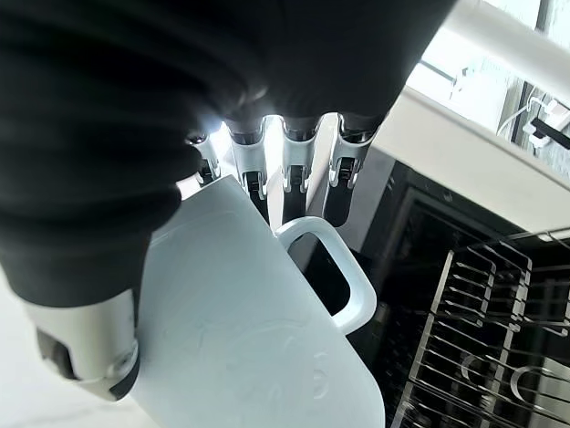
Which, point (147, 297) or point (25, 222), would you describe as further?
point (147, 297)

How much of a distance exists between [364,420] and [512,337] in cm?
35.4

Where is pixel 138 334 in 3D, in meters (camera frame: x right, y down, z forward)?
(-0.048, 0.039, 0.090)

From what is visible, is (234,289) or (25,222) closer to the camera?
(25,222)

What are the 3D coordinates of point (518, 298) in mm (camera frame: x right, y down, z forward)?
(286, 105, 362)

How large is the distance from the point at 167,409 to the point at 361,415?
7.4 cm

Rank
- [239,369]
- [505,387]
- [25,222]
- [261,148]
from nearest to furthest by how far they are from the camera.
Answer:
[25,222]
[239,369]
[261,148]
[505,387]

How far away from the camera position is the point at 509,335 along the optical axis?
36.0 centimetres

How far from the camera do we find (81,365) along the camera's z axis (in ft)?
0.252

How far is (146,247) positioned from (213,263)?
30mm

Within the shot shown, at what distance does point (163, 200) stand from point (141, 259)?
19 mm

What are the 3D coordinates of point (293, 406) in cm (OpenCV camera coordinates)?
(0.3, 6.9, 10.0)

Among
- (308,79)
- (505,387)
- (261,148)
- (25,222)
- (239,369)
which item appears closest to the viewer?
(25,222)

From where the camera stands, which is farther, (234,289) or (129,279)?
(234,289)

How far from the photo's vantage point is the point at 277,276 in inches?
4.01

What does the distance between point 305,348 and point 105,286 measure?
0.069 m

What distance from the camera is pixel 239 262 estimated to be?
0.098 metres

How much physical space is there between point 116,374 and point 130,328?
1.5cm

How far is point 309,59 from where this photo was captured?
6.5 centimetres

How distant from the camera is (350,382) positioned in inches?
4.35

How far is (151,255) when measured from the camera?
3.57 inches

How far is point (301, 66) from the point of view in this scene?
66mm

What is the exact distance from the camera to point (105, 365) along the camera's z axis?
0.080 m
